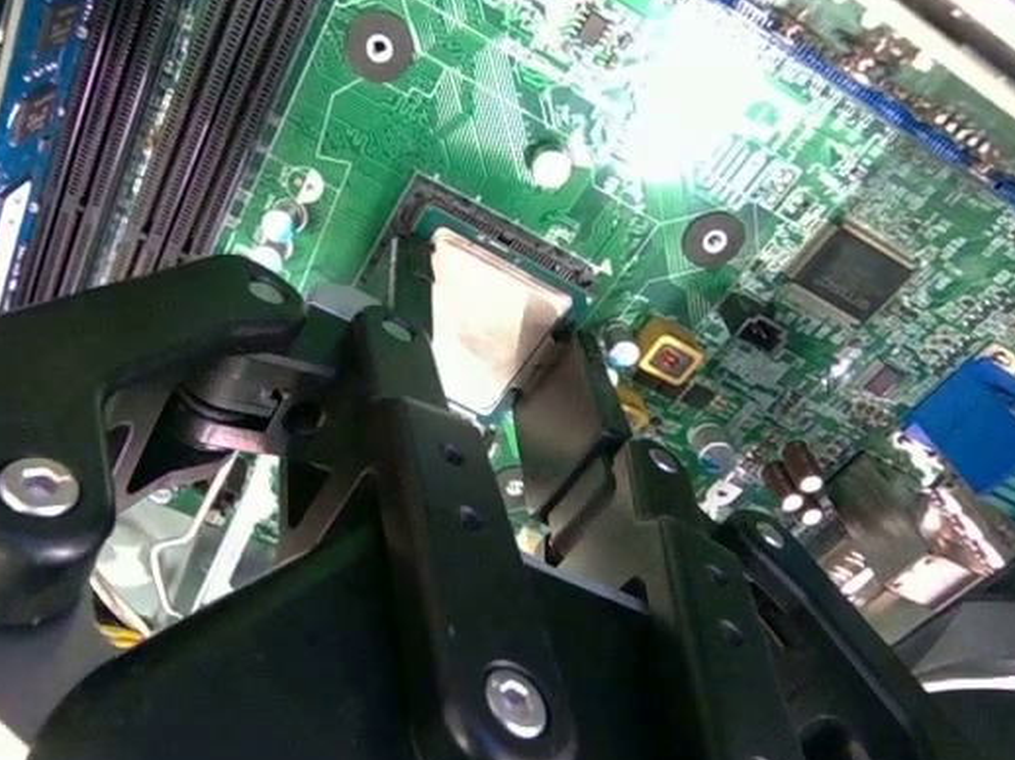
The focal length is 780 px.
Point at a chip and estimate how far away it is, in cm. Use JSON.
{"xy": [849, 273], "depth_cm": 15.8}
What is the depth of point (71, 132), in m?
0.140
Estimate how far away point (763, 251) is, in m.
0.157
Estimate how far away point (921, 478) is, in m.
0.187
